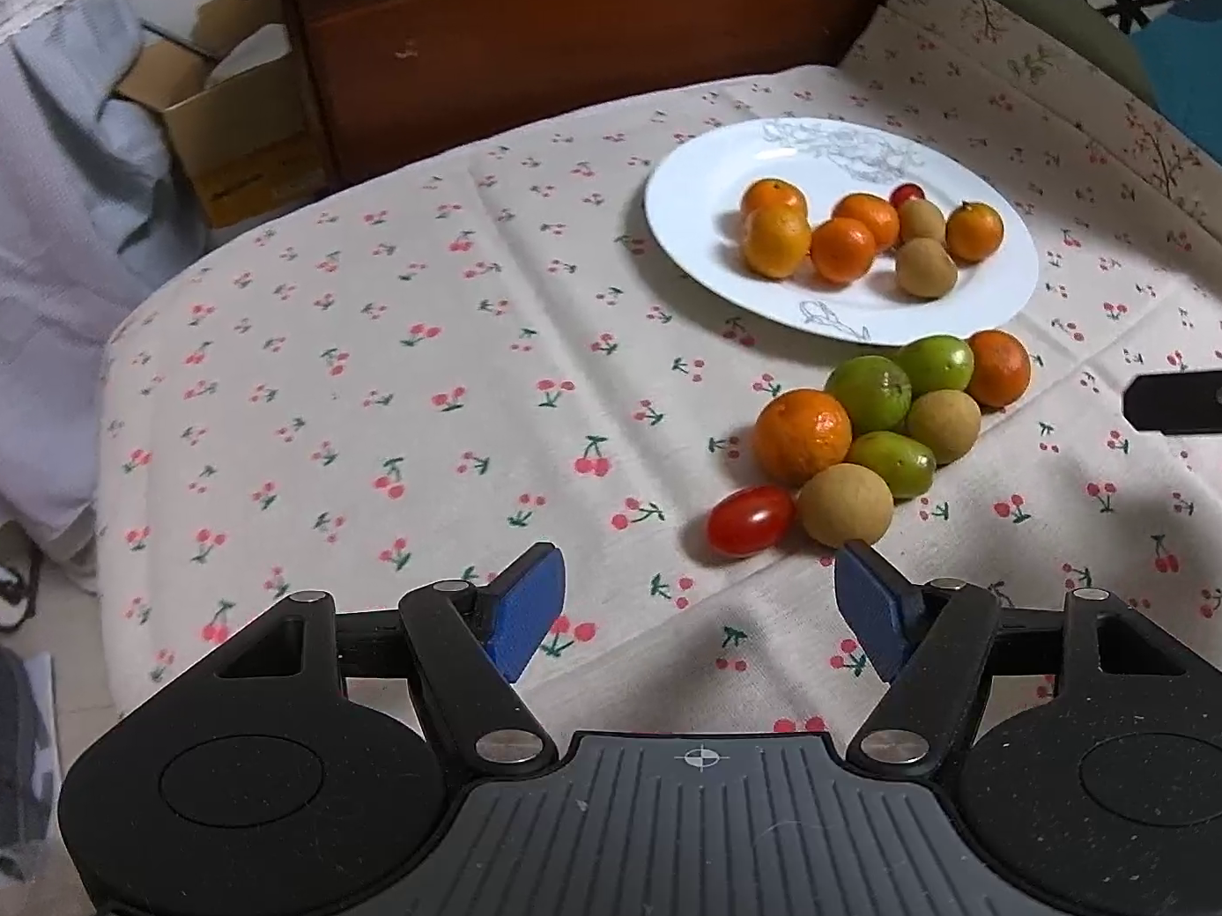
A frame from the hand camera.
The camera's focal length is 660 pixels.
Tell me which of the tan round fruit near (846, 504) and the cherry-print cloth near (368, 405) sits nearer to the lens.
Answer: tan round fruit
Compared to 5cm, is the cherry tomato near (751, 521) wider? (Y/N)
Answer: N
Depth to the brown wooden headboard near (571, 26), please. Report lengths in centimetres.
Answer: 38.0
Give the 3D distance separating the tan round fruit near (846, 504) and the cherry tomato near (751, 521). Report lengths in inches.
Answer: 1.2
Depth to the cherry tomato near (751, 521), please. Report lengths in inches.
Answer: 7.9
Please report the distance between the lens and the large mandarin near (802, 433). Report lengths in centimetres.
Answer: 21.2
